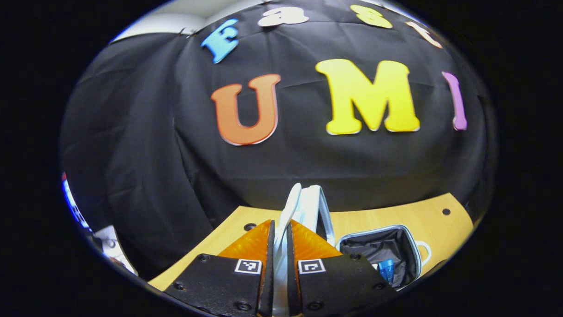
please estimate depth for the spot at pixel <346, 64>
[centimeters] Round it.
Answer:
Approximately 35cm.
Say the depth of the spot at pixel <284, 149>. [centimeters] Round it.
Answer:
Approximately 50cm.
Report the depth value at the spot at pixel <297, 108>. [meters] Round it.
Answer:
Approximately 0.45m.
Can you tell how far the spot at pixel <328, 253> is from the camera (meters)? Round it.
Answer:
Approximately 0.08m.
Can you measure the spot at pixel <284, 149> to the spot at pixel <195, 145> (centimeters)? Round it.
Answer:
Approximately 41cm.
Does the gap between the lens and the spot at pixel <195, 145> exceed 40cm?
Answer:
Yes.
